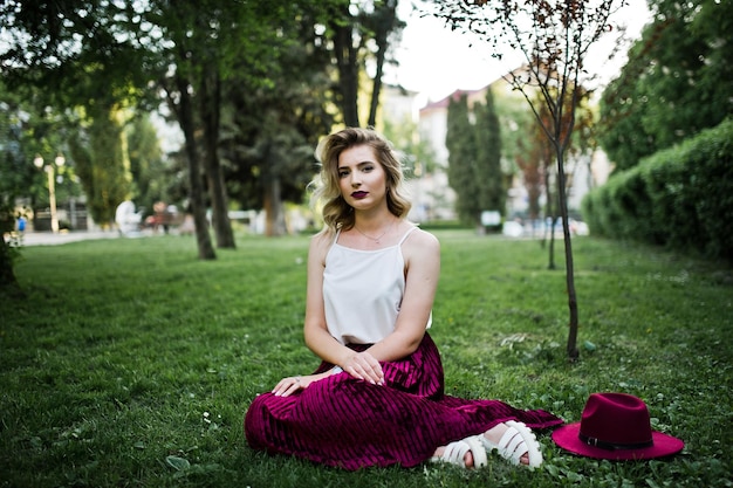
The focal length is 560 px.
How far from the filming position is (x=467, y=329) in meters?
6.10

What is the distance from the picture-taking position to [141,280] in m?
9.77

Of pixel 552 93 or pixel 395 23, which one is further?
pixel 395 23

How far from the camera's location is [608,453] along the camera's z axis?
9.07ft

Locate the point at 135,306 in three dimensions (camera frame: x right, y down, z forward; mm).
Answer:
(-3035, 814, 7375)

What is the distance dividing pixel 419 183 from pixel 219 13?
5821 cm

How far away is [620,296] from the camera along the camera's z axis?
7.54 meters

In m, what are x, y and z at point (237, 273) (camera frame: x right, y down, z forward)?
(-2.51, 0.57, 10.91)

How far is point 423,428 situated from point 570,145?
36.4 feet

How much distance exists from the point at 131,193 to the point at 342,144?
1653 inches

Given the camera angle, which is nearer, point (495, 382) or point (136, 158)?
point (495, 382)

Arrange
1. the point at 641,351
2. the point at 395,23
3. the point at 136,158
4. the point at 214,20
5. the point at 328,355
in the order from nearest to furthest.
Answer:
the point at 328,355 → the point at 641,351 → the point at 214,20 → the point at 395,23 → the point at 136,158

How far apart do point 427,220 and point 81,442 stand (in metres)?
52.1

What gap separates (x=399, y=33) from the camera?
12594 mm

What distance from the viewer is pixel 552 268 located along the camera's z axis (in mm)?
10859

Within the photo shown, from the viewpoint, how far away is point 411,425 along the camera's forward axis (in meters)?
2.72

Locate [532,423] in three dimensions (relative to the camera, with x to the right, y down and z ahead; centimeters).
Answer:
(92, 100, 313)

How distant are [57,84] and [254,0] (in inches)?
154

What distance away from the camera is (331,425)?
2697 millimetres

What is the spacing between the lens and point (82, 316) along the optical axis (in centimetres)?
663

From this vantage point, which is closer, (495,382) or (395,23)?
(495,382)

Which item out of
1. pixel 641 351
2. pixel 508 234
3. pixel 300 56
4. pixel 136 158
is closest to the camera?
pixel 641 351

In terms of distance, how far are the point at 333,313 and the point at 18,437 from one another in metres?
1.89
